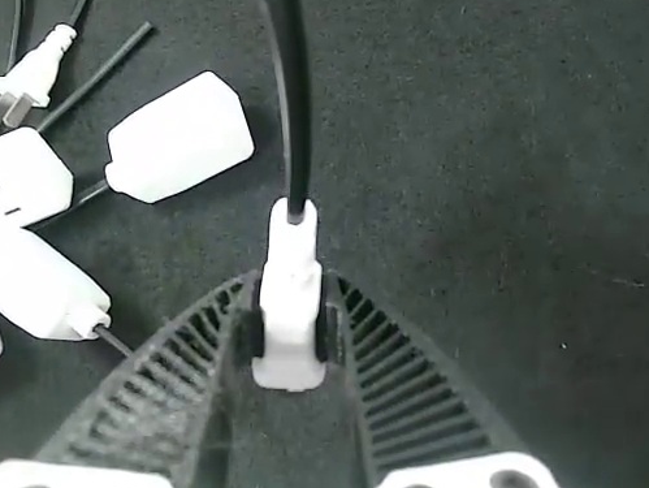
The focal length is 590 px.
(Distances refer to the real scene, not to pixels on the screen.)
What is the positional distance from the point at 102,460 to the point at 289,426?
10.9 cm

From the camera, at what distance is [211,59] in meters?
0.234

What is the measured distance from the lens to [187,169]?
0.671 feet

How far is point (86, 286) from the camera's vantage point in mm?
196

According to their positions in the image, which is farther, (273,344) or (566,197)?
(566,197)

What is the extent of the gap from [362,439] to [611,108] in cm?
15.1

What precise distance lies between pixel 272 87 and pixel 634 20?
12.7cm

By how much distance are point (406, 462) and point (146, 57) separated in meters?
0.211

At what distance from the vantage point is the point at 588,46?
0.643 feet

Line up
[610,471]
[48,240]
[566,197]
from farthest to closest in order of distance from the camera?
[48,240], [566,197], [610,471]

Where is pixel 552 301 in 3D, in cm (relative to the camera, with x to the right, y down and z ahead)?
(6.7, 1.7, 17.7)

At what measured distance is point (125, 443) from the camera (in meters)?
0.086

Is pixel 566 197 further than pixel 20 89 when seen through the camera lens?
No

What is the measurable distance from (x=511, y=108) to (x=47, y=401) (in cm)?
18.9

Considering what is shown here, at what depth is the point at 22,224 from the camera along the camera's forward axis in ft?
0.718

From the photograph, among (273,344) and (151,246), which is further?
(151,246)

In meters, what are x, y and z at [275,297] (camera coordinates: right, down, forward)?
(-0.010, 0.011, 0.124)

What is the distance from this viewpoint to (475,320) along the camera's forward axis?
0.181m

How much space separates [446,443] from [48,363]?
6.81 inches

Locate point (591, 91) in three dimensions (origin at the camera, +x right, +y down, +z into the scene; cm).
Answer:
(8.7, -5.0, 19.1)

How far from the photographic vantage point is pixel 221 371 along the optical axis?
10.2 cm

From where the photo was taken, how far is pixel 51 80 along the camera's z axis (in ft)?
0.803

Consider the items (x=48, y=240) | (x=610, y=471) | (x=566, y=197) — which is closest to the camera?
(x=610, y=471)
